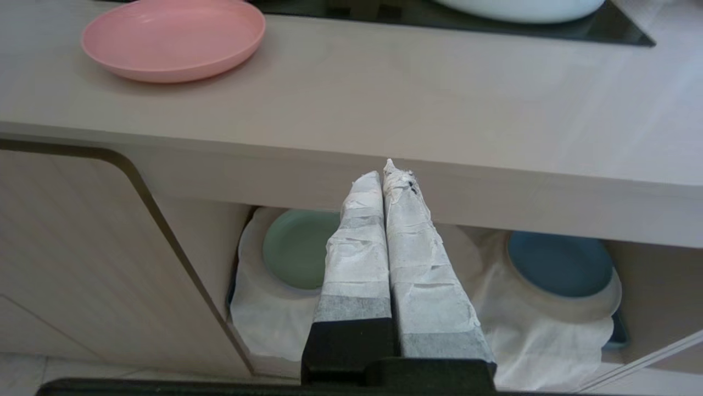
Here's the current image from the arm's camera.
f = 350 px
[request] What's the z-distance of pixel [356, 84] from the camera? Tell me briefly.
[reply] I'd estimate 0.382 metres.
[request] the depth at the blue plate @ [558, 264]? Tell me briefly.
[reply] That's 0.737 metres.
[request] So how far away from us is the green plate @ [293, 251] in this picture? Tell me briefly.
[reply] That's 0.729 metres.
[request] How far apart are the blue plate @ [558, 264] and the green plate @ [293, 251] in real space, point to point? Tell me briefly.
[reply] Looks like 0.553 metres.
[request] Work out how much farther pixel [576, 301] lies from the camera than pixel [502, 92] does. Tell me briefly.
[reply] Depth difference is 0.281 metres.
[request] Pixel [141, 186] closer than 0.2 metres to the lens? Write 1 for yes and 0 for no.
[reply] 0
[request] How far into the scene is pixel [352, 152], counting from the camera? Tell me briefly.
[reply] Looks like 0.310 metres.
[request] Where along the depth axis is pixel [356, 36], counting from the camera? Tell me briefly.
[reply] Somewhere near 0.456 metres.
